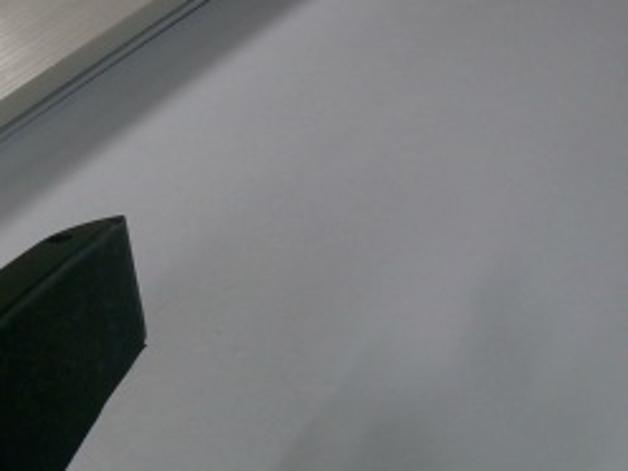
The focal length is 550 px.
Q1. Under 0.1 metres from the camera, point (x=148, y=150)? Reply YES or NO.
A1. NO

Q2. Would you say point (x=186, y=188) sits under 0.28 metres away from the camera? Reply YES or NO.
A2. YES

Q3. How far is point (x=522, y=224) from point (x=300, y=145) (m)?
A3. 0.085 metres

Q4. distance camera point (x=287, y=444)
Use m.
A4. 0.142 metres

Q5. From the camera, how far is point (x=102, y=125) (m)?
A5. 0.231 metres

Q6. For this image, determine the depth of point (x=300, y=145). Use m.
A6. 0.207 metres

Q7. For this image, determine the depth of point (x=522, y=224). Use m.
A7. 0.172 metres

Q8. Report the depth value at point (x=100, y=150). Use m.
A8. 0.222 metres

